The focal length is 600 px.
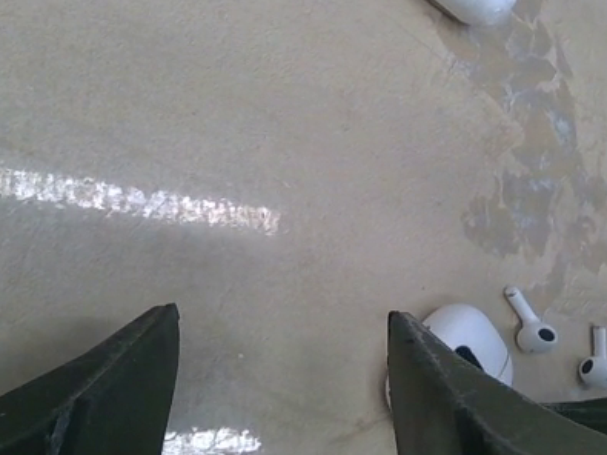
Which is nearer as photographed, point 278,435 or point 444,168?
point 278,435

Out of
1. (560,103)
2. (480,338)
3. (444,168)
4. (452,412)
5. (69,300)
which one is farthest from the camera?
(560,103)

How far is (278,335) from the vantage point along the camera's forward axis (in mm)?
198

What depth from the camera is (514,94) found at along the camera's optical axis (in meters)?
0.276

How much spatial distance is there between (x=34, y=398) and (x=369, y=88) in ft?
0.564

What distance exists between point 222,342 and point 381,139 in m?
0.098

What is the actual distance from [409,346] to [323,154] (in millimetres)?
111

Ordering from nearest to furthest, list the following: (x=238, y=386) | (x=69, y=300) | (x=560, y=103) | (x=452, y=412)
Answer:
(x=452, y=412), (x=69, y=300), (x=238, y=386), (x=560, y=103)

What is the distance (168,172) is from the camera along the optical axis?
0.181 metres

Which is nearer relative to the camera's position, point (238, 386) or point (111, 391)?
point (111, 391)

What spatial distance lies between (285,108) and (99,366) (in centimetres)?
12.5

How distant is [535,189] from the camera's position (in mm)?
280

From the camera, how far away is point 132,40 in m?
0.178

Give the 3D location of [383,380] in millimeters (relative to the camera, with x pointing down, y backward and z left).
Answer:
(56, -221, -30)

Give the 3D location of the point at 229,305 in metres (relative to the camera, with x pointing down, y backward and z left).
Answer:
(0.024, -0.189, 0.023)

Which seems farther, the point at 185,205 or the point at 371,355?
the point at 371,355

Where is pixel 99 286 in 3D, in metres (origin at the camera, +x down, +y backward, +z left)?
(0.016, -0.168, 0.057)

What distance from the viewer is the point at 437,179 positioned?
0.244m

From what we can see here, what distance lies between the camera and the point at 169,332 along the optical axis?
13.8 cm

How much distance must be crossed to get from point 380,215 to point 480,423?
0.152 meters

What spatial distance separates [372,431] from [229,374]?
0.206ft

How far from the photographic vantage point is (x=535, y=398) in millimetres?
269

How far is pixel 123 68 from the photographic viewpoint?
0.577 ft
